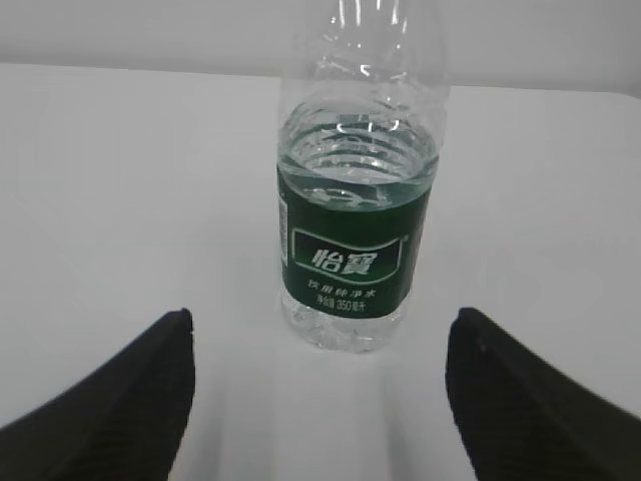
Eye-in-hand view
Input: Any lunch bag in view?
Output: no
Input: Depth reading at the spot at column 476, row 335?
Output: 101 mm
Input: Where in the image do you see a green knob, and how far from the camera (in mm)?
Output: I can't tell, because I don't see any green knob.
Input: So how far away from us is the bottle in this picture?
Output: 168 mm
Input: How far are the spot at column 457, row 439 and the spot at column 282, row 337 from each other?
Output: 83 mm
